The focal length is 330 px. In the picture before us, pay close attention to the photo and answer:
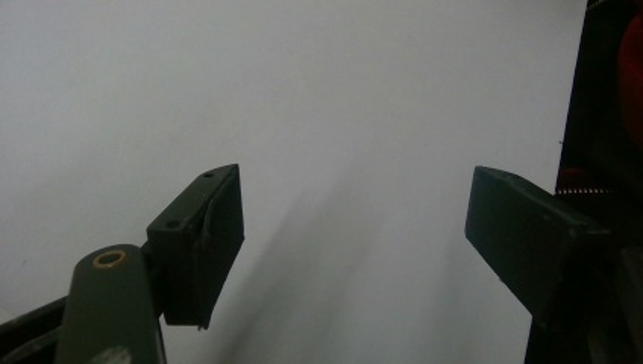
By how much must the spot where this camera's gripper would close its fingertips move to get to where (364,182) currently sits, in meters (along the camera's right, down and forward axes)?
(0.011, -0.002, 0.045)

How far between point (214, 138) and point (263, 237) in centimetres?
5.4

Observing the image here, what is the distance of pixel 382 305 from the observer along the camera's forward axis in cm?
13.4

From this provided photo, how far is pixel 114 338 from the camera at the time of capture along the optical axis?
4.7 centimetres

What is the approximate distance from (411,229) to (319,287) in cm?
4.9

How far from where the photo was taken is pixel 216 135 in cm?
15.8

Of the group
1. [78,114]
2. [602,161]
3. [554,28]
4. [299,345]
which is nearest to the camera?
[299,345]

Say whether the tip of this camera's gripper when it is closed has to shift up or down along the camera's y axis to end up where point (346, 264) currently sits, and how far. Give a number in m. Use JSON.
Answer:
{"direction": "down", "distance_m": 0.033}

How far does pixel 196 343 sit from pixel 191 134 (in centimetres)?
9.1

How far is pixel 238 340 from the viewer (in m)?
0.122

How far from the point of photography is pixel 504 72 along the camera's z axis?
20.3 cm

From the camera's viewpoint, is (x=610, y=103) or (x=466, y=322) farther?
(x=610, y=103)

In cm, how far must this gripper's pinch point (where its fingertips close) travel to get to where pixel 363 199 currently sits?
4.3

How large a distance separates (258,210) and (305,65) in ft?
0.289

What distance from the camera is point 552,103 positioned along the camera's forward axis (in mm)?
196

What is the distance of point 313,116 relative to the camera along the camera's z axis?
0.170 m

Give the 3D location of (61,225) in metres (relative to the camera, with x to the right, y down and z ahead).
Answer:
(-0.105, 0.017, 0.132)

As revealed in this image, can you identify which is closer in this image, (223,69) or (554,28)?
(223,69)

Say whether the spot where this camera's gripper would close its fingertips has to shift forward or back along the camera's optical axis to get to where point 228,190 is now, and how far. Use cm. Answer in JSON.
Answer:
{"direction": "back", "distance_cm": 2.4}

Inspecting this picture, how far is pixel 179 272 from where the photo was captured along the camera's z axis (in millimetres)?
68

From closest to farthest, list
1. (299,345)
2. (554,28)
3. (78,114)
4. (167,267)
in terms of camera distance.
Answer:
(167,267)
(299,345)
(78,114)
(554,28)

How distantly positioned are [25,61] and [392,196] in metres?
0.192

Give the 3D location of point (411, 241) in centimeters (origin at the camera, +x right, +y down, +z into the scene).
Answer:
(4.0, 2.7, 14.7)

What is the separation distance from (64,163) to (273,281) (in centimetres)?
10.6

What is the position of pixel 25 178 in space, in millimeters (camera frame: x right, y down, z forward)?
(-126, -2, 138)

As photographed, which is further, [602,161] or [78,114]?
[602,161]

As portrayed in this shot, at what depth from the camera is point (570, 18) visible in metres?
0.235
